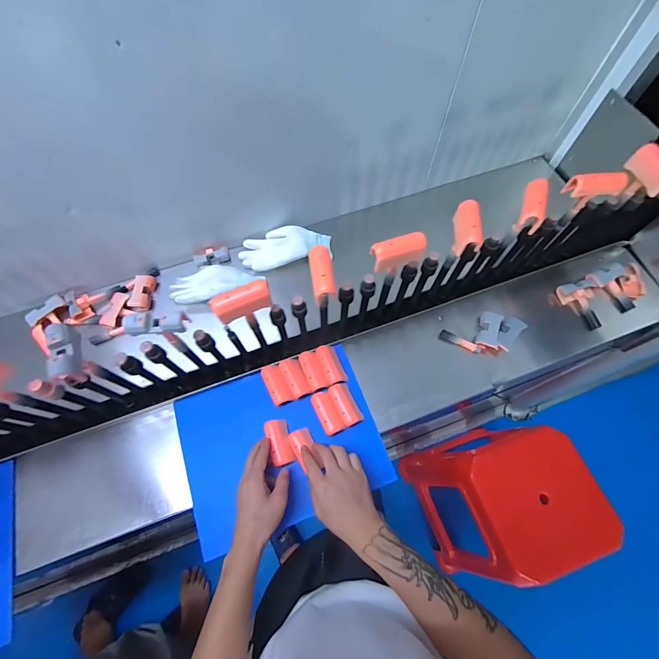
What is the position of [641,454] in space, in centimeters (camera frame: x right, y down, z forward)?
(152.3, 61.0, 167.4)

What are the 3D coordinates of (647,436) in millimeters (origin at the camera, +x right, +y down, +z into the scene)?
(1513, 508, 1635)

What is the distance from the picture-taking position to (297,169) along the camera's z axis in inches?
29.42

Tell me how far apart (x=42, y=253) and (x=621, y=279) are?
1198 millimetres

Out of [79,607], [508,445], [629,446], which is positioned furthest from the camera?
[629,446]

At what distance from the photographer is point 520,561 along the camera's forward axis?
809 mm

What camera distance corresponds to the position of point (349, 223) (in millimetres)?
870

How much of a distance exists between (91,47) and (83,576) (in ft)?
5.173

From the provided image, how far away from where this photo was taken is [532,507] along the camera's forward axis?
2.794 feet

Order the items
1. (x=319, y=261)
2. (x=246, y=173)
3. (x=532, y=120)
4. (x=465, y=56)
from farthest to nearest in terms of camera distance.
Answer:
1. (x=532, y=120)
2. (x=246, y=173)
3. (x=465, y=56)
4. (x=319, y=261)

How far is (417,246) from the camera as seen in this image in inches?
19.08

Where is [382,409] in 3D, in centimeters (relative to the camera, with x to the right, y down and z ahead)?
(10.6, 16.0, 68.2)

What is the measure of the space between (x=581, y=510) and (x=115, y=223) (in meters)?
1.240

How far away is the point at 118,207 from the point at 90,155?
0.099 meters

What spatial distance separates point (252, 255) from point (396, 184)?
1.254ft

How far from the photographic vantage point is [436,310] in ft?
2.593

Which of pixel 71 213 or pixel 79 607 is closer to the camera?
pixel 71 213

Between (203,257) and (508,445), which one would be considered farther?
(508,445)

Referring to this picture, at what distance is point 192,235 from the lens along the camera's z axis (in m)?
0.779

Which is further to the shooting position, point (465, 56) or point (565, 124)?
point (565, 124)

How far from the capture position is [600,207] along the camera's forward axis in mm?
623

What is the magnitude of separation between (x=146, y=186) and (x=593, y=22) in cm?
92.0

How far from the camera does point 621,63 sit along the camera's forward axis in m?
0.693
